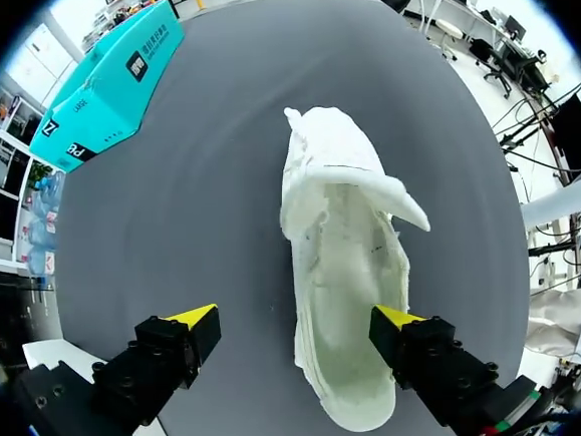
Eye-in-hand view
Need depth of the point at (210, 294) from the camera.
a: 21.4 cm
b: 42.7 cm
a

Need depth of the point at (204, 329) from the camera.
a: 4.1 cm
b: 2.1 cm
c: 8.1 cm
c

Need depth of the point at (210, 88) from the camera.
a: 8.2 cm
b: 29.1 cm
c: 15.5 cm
b

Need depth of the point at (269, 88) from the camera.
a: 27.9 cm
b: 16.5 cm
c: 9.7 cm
a

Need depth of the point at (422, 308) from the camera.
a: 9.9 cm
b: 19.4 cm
b

